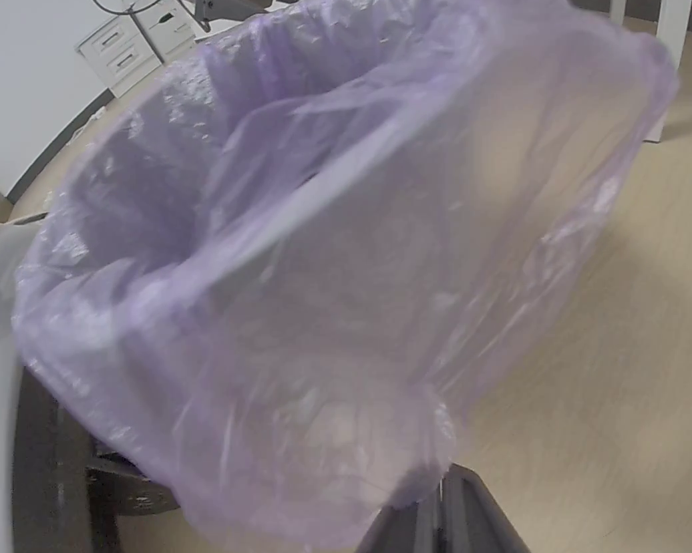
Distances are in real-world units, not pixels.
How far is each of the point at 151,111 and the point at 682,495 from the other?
1.421 ft

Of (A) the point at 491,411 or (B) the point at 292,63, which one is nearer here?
(B) the point at 292,63

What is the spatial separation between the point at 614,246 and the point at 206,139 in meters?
0.349

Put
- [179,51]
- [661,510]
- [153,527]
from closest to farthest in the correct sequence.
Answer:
[661,510] < [153,527] < [179,51]

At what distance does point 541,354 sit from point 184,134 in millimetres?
300

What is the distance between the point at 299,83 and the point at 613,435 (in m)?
0.332

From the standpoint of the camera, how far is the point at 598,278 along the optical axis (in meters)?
0.255

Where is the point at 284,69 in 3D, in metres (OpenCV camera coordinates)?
(-0.045, -0.133, 0.210)

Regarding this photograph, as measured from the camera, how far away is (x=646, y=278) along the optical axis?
0.233 meters

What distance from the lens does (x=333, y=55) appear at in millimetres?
191

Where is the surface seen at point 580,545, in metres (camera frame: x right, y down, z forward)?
(0.149, 0.187, 0.159)

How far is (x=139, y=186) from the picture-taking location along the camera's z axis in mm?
188

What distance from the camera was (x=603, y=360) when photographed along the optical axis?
0.218 metres

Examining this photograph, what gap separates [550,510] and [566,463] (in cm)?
3.7

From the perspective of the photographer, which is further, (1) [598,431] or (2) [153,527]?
(2) [153,527]

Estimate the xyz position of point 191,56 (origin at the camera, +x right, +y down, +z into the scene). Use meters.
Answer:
(-0.101, -0.133, 0.193)

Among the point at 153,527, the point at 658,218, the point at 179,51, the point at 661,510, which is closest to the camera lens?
the point at 661,510

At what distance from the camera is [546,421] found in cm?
21.6

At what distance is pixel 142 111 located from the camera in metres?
0.195

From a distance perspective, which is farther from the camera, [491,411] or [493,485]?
[491,411]

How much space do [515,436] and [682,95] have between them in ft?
1.831

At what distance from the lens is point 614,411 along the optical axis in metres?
0.195

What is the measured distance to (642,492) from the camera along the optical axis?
0.156 metres
